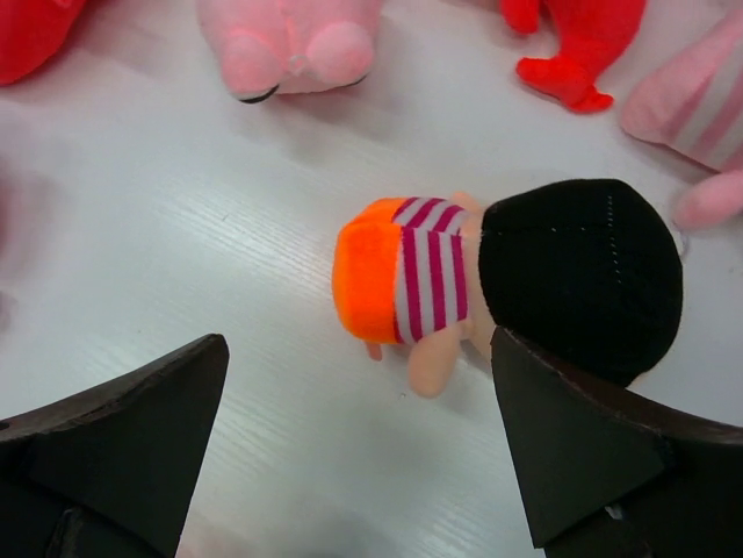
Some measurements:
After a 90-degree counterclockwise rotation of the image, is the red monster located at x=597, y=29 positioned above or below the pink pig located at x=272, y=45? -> above
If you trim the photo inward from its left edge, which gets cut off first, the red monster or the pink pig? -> the pink pig
